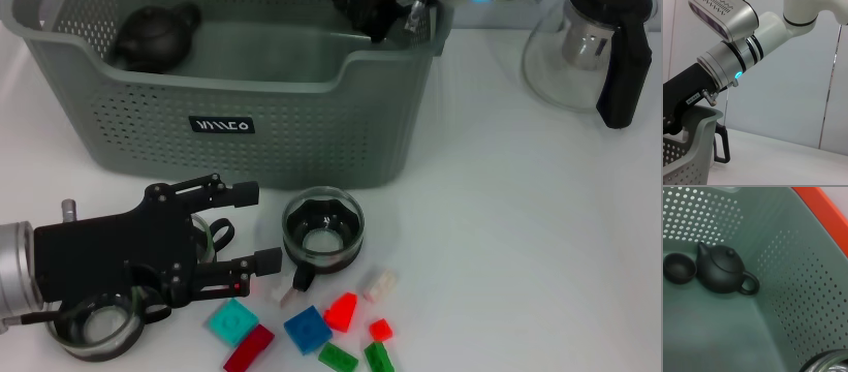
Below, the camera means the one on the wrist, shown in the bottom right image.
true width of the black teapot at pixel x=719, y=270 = 3.2 inches
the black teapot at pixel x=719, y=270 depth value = 14.5 inches
